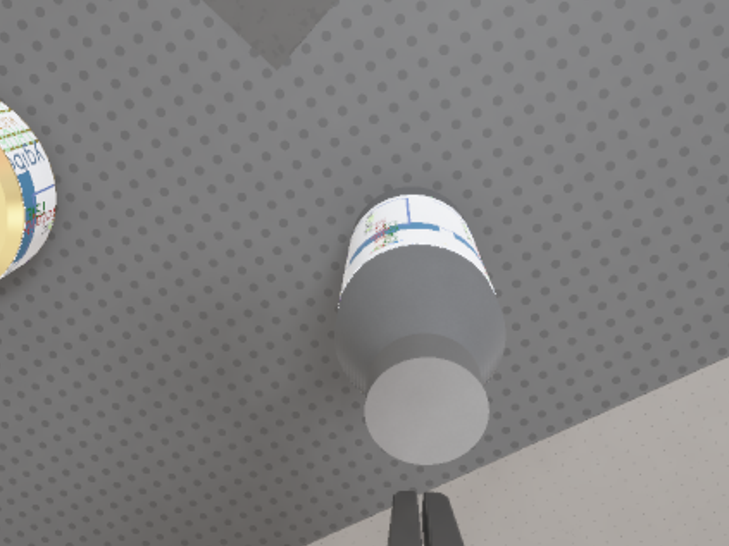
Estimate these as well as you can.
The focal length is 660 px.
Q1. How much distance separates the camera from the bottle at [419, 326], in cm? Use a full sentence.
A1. The distance between the lens and the bottle at [419, 326] is 17.1 centimetres.

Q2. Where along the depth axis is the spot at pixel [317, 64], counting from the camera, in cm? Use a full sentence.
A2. Measured from the camera, the spot at pixel [317, 64] is 25.9 centimetres away.

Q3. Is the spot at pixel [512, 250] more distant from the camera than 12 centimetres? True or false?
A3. true

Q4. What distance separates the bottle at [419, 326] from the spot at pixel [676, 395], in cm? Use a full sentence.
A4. The straight-line distance between the bottle at [419, 326] and the spot at pixel [676, 395] is 120.2 centimetres.

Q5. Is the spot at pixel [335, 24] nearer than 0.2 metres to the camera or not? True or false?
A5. false

